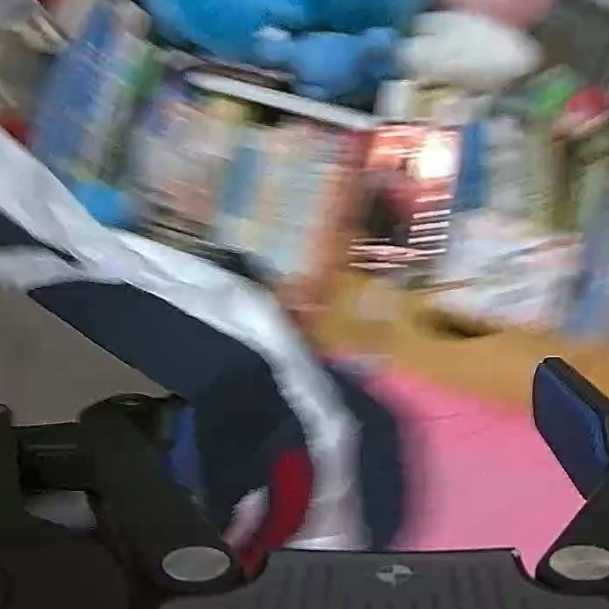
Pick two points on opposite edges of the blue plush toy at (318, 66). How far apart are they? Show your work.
Physical span ~ 12.2 cm
Opposite edges: (277, 66), (394, 66)
Span in the image = 394 - 277 = 117 px
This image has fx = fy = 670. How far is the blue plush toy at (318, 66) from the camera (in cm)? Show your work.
Distance = focal length * physical span / span in the image = 670 * 12.2 / 117 = 69.9 cm
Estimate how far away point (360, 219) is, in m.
0.661
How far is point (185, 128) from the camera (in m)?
0.672
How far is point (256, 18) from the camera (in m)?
0.661
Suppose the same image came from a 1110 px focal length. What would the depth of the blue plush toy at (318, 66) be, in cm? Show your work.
Distance = focal length * physical span / span in the image = 1110 * 12.2 / 117 = 115.7 cm
